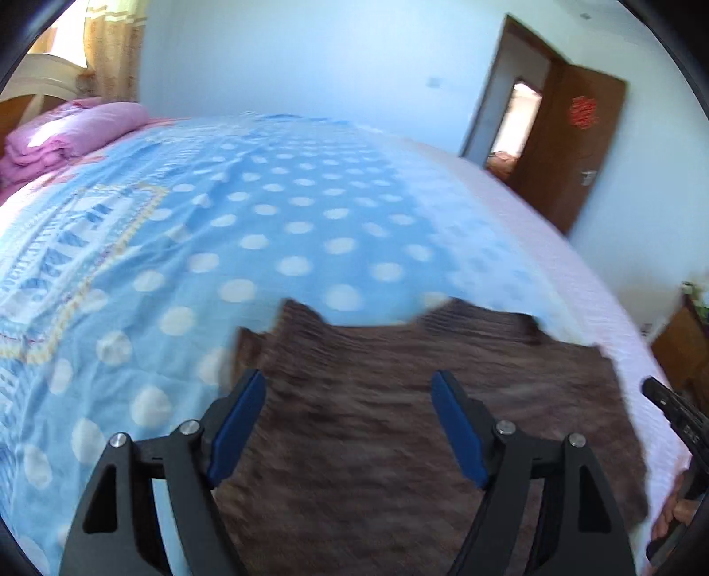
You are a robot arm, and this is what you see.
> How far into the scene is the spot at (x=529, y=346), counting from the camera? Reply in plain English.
Its depth is about 22.2 cm.
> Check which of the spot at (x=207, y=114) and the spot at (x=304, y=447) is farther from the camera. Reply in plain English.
The spot at (x=207, y=114), it's more distant.
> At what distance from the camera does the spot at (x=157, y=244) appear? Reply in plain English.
Depth: 22.1 cm.
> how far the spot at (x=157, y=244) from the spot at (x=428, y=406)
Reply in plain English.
It comes to 28.0 cm.
